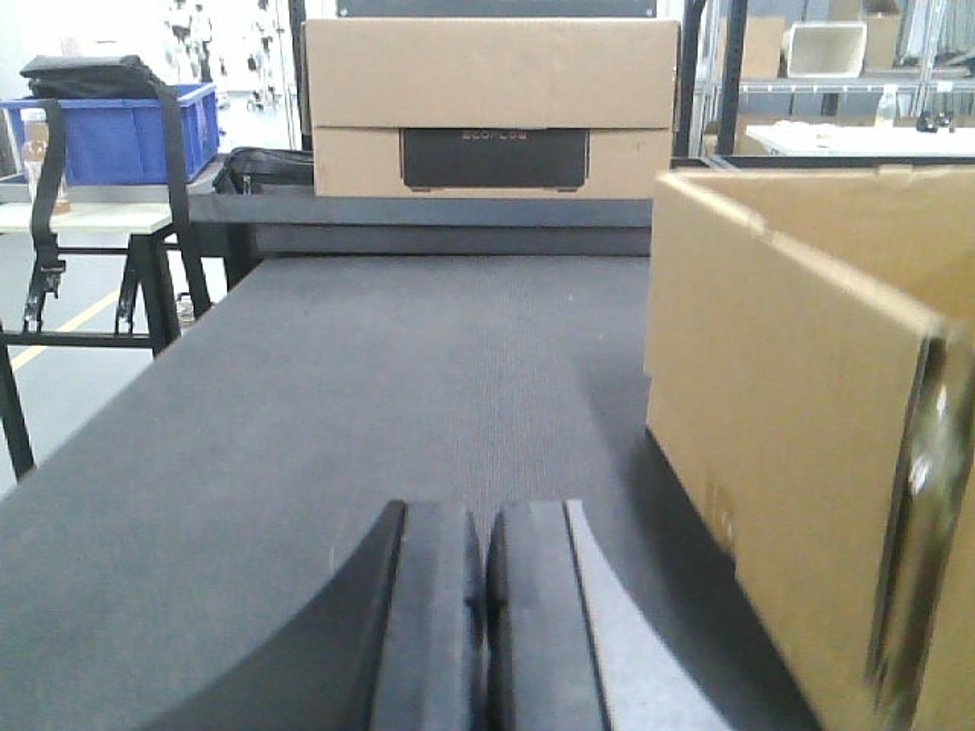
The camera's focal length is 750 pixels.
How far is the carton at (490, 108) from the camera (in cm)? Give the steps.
Physical span ≈ 47.4 cm
Opposite edges: (311, 108), (672, 108)
Apparent span = 672 − 311 = 361 px
Depth = focal length × physical span / apparent span = 750 × 47.4 / 361 = 98.5 cm
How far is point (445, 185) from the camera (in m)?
1.018
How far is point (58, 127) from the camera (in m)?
1.431
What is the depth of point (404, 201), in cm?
101.2
